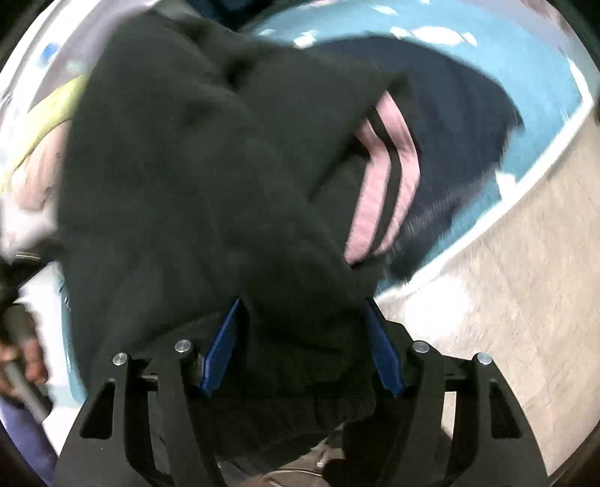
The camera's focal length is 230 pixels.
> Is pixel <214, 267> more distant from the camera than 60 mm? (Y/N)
Y.
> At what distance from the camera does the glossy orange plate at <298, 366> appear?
This image doesn't seem to have a glossy orange plate in it.
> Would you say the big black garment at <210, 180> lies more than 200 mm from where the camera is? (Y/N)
N.
